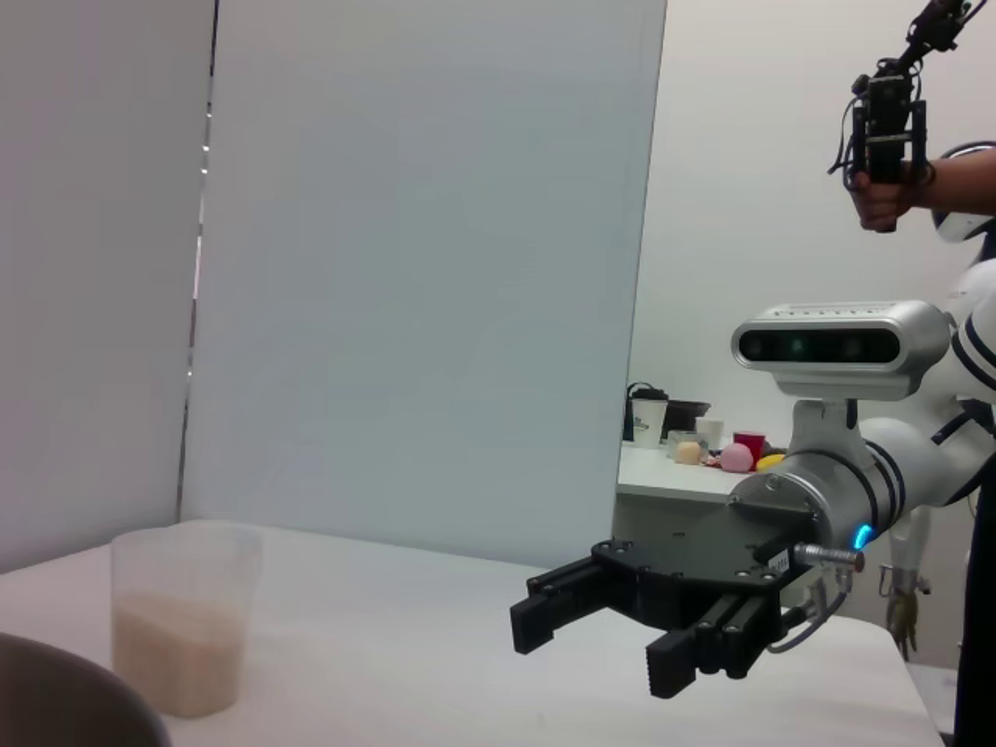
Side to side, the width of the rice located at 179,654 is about 60 mm.
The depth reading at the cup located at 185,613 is 458 mm.
